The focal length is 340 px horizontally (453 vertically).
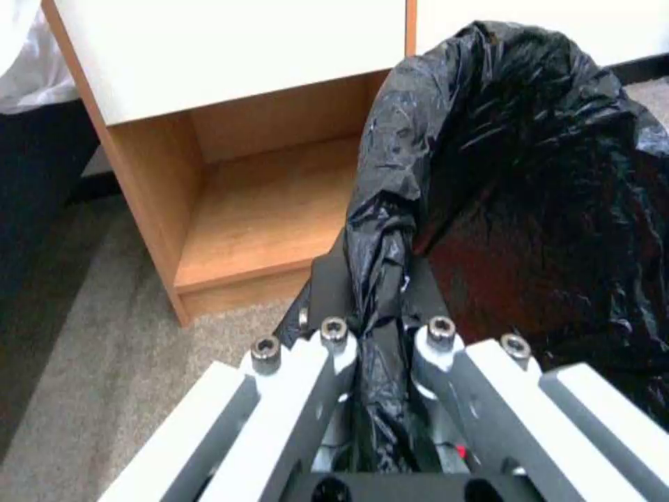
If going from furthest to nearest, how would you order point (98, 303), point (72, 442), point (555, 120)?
point (98, 303)
point (72, 442)
point (555, 120)

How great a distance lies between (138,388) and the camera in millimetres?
522

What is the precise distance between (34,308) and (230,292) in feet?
1.340

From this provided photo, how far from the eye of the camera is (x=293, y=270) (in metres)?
0.575

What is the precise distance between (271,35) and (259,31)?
0.042 feet

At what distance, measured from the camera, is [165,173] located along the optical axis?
56.1 cm

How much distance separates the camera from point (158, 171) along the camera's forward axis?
53.5 centimetres

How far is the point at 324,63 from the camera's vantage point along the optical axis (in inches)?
15.76

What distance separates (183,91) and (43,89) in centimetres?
17.7

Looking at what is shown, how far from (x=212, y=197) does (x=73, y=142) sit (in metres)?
0.241

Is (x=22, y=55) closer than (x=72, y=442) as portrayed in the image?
Yes

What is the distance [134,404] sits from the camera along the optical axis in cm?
50.7

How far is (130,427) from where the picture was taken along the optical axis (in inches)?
19.07

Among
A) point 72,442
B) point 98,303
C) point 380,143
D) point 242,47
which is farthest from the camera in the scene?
point 98,303

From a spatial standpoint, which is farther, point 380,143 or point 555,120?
point 555,120

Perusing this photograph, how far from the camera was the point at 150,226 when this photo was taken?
0.494 meters

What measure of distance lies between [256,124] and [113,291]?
387mm

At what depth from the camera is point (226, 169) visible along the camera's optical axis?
75.9 cm

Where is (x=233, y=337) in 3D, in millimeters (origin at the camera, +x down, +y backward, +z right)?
(104, -563, -168)

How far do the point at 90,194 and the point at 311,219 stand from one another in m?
0.637

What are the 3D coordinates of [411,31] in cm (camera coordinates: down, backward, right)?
(-19.6, -39.9, 9.0)

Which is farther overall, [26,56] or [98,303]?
[98,303]

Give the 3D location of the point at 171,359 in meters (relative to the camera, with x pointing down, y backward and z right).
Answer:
(0.129, -0.548, -0.264)
